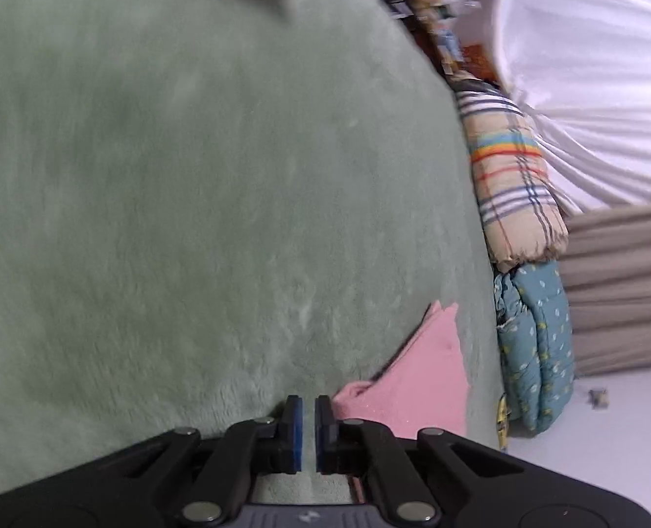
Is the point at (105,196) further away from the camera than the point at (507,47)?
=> No.
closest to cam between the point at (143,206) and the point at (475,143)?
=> The point at (143,206).
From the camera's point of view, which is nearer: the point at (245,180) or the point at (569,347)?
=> The point at (245,180).
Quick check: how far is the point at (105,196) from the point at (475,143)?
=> 1321 mm.
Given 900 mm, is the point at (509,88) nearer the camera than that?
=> No.
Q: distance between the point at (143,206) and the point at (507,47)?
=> 2023 mm.
